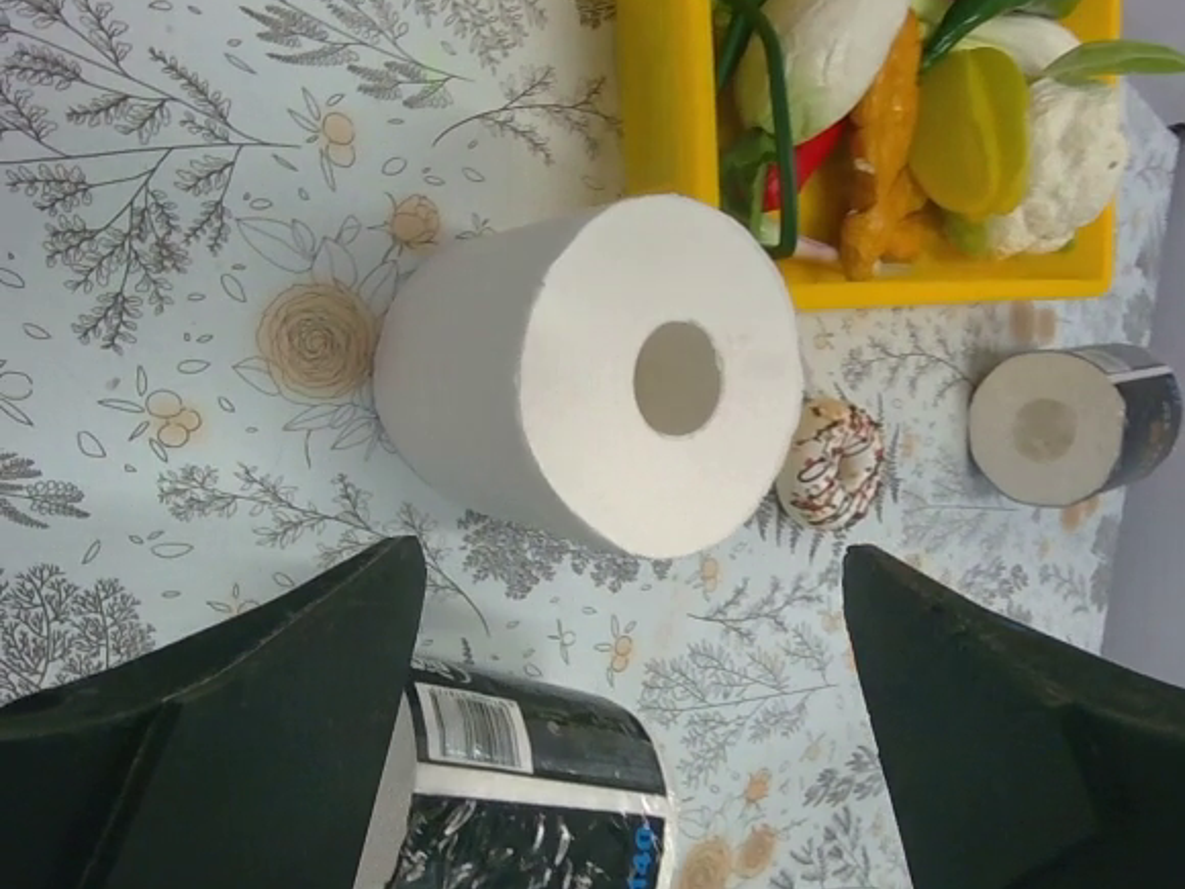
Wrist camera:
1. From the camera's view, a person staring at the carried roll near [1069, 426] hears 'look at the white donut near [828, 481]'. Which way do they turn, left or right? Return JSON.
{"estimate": "left"}
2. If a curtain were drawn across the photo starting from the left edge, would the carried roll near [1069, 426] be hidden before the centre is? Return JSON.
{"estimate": "no"}
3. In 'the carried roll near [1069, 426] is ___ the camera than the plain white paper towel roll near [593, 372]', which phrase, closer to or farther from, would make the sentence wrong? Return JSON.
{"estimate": "closer to"}
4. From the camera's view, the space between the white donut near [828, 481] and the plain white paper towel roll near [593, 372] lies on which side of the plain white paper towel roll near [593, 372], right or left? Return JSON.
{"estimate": "right"}
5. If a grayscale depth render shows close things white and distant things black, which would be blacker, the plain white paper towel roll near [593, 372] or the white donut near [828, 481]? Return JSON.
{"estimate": "the white donut"}
